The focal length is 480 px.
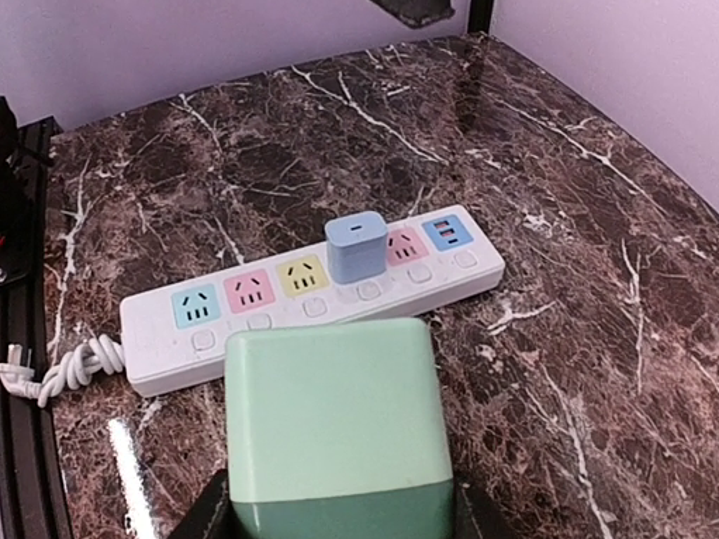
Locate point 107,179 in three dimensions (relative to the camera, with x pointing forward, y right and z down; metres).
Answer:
(0.483, -0.281, -0.099)

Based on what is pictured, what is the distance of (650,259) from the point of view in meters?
0.421

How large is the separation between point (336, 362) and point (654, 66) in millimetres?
633

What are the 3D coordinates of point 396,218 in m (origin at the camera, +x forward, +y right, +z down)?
(0.448, 0.034, -0.047)

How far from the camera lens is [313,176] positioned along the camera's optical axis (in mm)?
485

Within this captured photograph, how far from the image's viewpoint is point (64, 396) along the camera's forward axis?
32.1 cm

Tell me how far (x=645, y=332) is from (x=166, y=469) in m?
0.395

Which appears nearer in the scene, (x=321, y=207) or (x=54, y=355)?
(x=54, y=355)

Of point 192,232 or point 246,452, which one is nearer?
point 246,452

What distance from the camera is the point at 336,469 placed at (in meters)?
0.079

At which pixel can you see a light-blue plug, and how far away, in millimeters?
(358, 245), 334 millimeters

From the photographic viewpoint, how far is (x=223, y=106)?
57.1cm

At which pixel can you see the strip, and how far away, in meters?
(189, 332), 0.330 meters

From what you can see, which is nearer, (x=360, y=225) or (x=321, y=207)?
(x=360, y=225)

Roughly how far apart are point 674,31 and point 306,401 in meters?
0.631

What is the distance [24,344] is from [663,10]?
2.565 feet

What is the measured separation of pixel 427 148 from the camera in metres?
0.520

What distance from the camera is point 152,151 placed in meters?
0.512

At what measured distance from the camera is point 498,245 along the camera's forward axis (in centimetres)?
42.9
